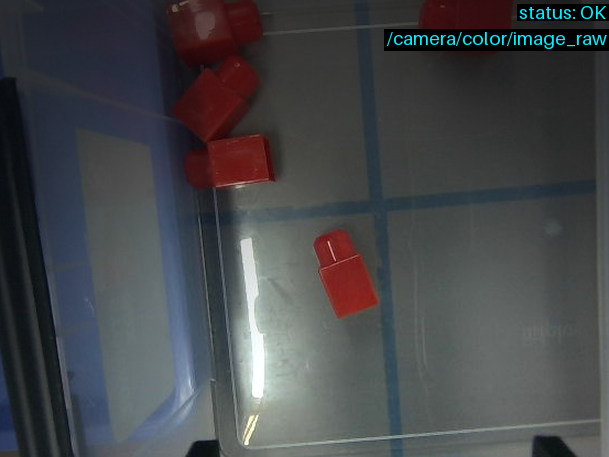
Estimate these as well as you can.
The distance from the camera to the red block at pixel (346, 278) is 35 centimetres.
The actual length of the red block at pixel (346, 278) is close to 6 centimetres.
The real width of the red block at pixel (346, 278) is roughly 3 centimetres.
